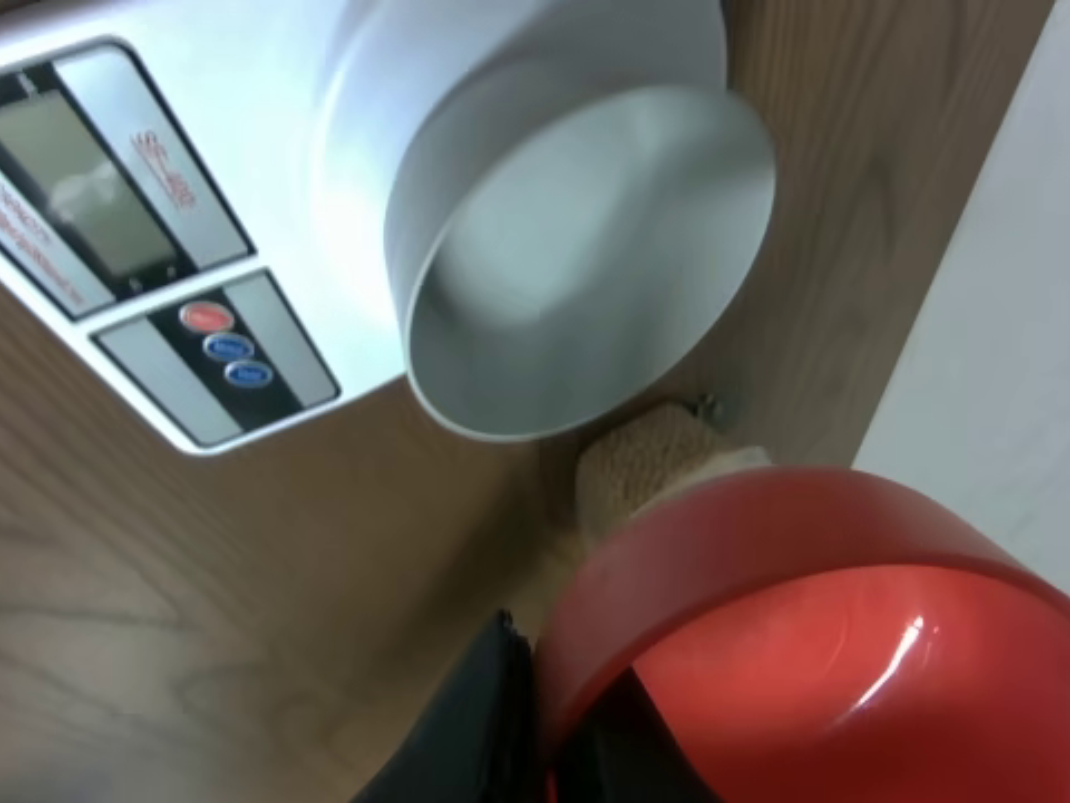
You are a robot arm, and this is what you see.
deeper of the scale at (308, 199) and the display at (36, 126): The scale.
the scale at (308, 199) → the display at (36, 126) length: 0.065 m.
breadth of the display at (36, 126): 0.021 m.
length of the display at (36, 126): 0.049 m.
